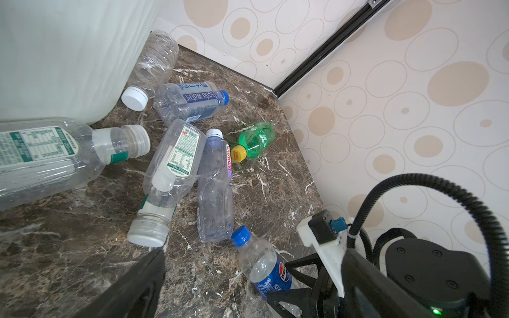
If the robot picked up the green bottle, which way would it have to carry it in the image to reach the blue cap seen at 241,235, down or up?
(A) up (B) down
Answer: B
From the gripper, is the green bottle toward the right or left edge of the image?
(A) left (B) right
Answer: B
Would the blue cap seen at 241,235 need to travel left to come in line with the gripper, which stays still?
(A) No (B) Yes
Answer: A
would the gripper's fingertips end up beyond the green bottle after going 27 inches forward?
(A) No (B) Yes
Answer: B
